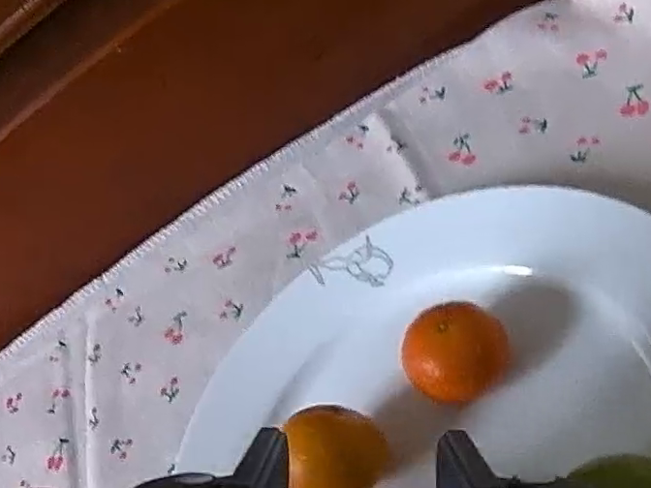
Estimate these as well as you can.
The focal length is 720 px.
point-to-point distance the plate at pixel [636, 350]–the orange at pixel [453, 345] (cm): 5.6
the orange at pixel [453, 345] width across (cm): 3.3
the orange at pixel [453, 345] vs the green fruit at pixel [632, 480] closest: green fruit
